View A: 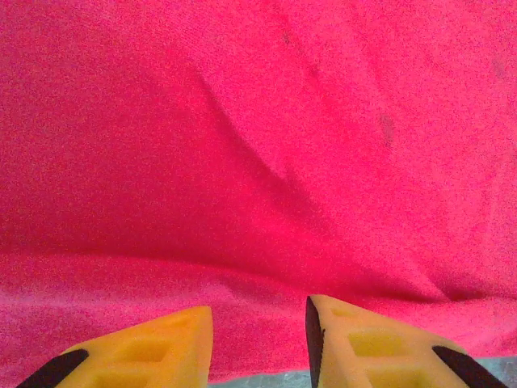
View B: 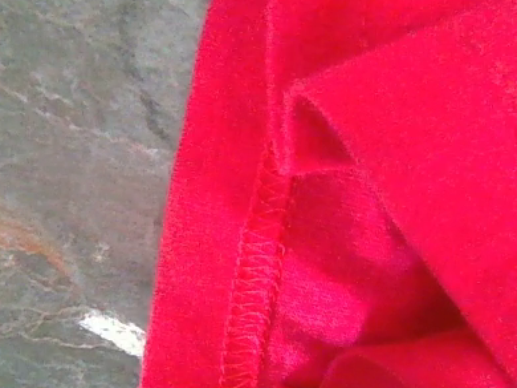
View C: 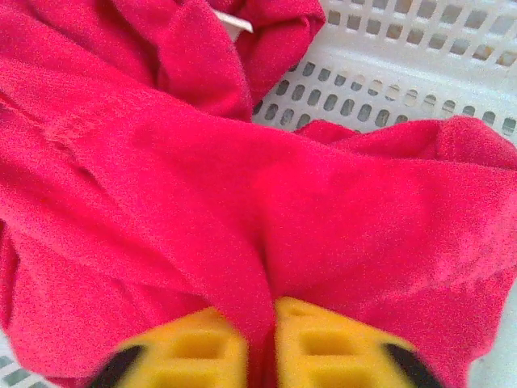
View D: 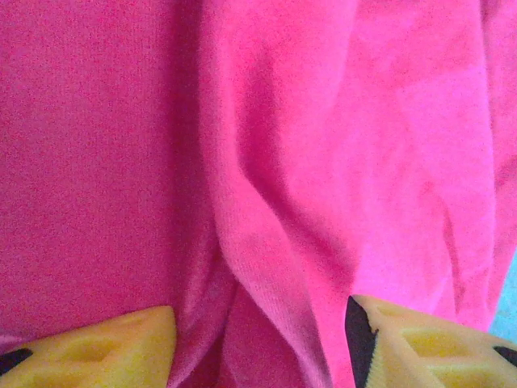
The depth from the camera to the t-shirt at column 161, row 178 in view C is 83 mm.
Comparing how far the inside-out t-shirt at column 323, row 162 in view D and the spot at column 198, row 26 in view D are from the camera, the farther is the inside-out t-shirt at column 323, row 162 in view D.
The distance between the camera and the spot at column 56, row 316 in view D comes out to 73 mm.
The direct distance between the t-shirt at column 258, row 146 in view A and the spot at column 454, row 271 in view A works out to 136 mm.
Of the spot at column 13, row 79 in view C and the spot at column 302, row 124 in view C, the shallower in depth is the spot at column 13, row 79 in view C.
